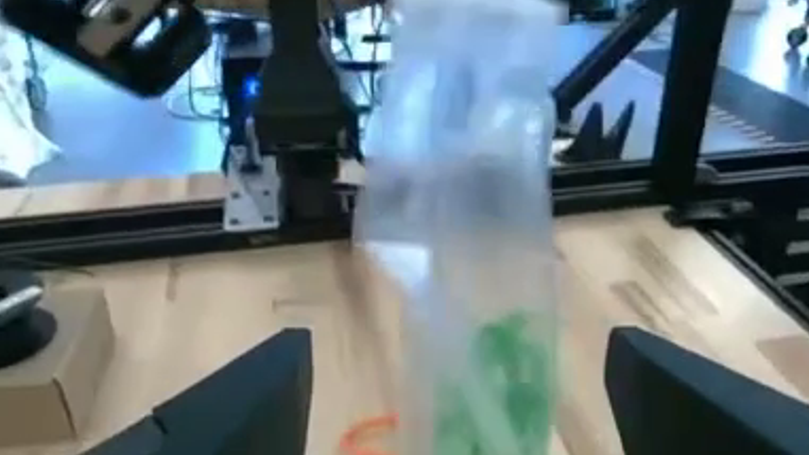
Suppose the camera sits at the origin with axes x forward, y left, z up. Where, in centimetres, is the black spool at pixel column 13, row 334? -> (43.0, 24.6, -5.7)
